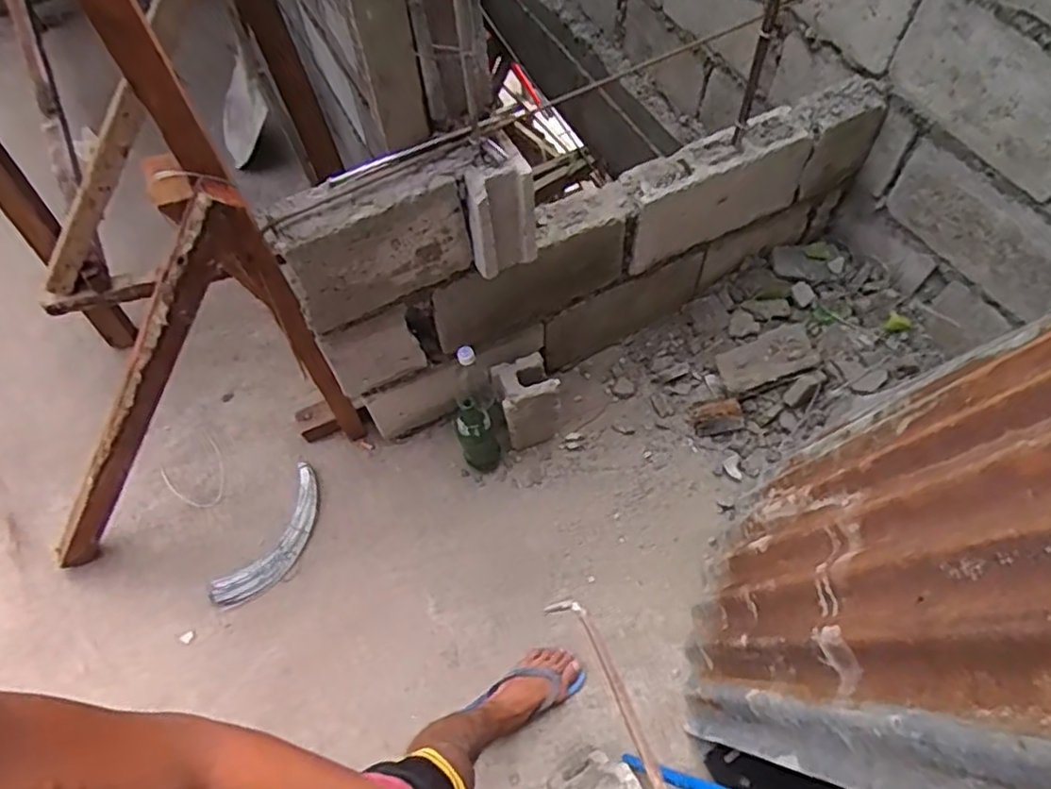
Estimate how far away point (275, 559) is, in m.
1.438
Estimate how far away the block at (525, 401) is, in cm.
141.2
